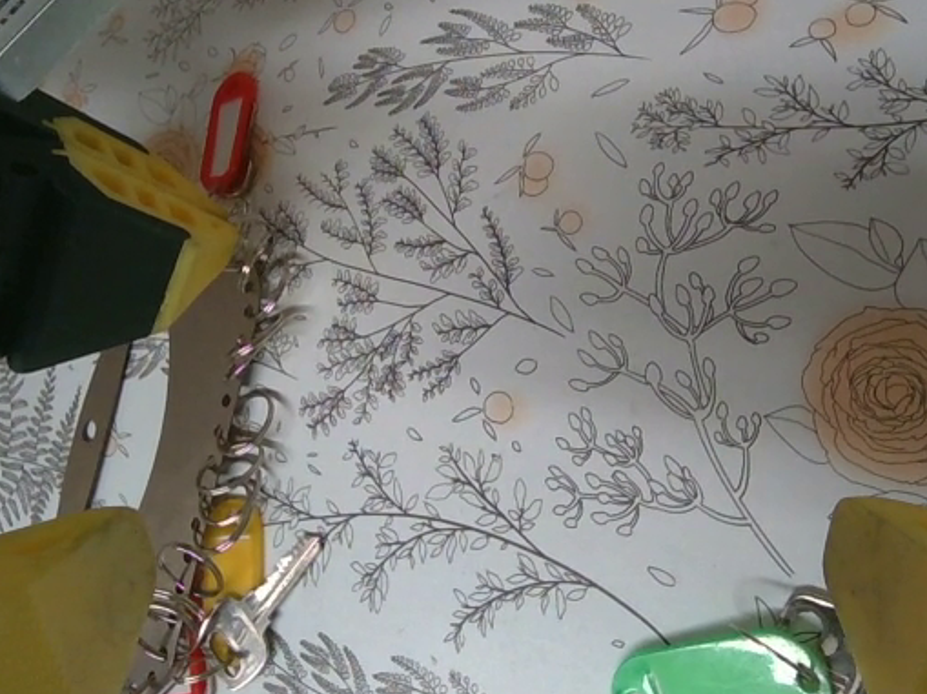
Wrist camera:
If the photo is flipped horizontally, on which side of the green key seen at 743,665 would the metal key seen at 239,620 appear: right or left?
right
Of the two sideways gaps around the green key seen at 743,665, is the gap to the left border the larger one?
yes
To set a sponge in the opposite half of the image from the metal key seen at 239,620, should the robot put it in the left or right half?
right
